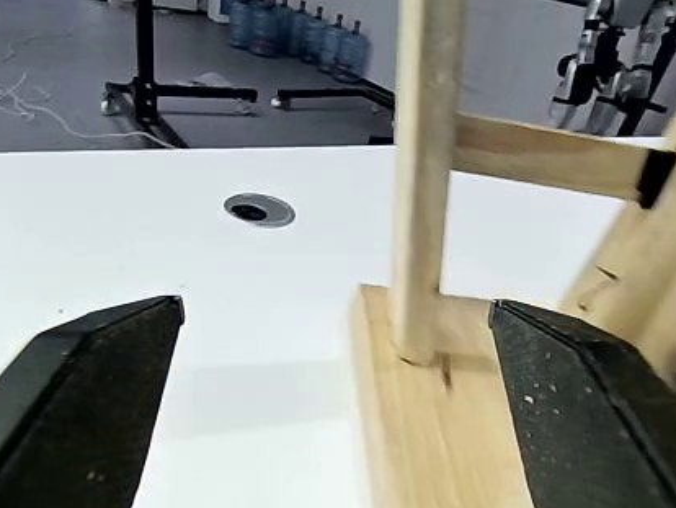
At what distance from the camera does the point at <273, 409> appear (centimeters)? Around 25 centimetres.
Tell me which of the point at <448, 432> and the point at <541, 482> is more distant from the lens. It's the point at <448, 432>.
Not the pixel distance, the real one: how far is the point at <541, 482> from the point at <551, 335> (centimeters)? 2 centimetres or so.
